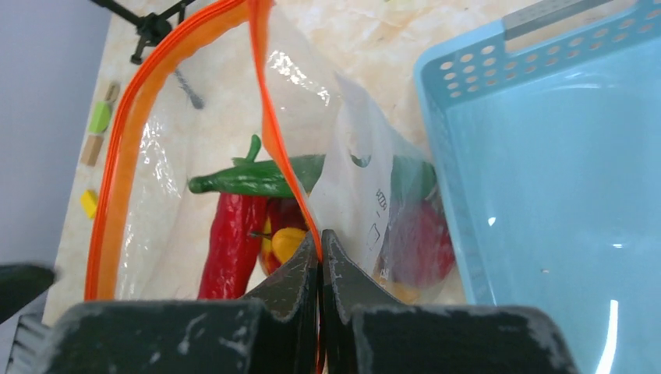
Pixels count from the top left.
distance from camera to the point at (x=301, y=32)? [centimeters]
About 41.4 cm from the camera.
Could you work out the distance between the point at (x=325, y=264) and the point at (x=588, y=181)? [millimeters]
approx 255 mm
